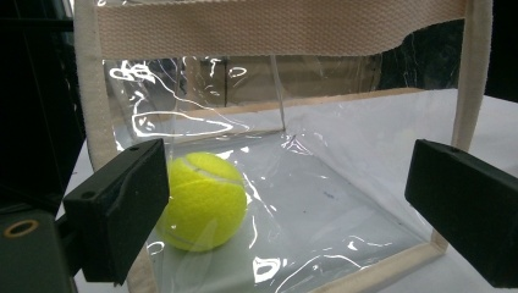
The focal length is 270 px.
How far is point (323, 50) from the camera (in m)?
0.118
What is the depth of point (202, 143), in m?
0.357
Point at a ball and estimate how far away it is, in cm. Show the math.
Position in the image: (205, 202)
Edge pixels: (194, 251), (215, 156)
Apparent size = √((215 − 194)² + (251 − 156)²) = 97 px
True size ≈ 7.0 cm
Depth = focal length × true size ÷ apparent size = 270 × 7.0 ÷ 97 = 19.5 cm
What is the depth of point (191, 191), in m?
0.177
